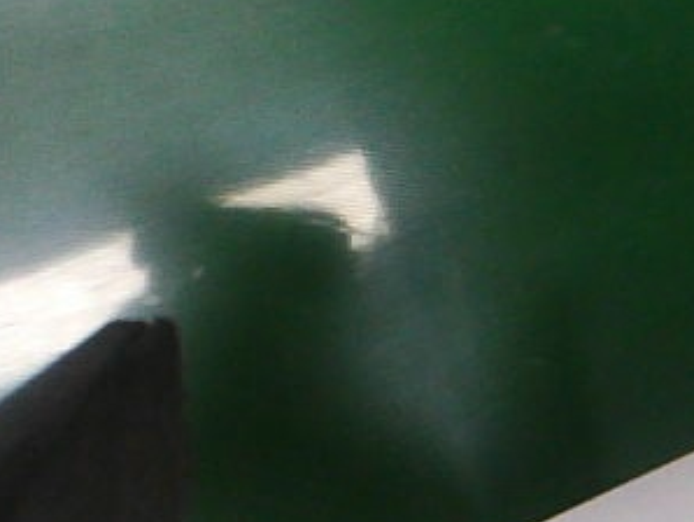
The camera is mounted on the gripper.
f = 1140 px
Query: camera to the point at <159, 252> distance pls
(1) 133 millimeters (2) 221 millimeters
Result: (2)
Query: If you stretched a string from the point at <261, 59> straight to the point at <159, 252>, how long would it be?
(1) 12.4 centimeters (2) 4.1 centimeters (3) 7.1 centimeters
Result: (2)
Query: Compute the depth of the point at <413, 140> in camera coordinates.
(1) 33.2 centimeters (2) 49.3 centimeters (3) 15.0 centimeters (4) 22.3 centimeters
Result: (4)
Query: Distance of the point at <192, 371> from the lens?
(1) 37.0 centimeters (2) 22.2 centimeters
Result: (2)
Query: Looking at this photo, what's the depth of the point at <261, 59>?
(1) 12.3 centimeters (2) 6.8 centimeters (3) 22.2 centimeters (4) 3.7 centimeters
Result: (3)
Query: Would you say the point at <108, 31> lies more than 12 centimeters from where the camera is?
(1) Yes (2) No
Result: (1)
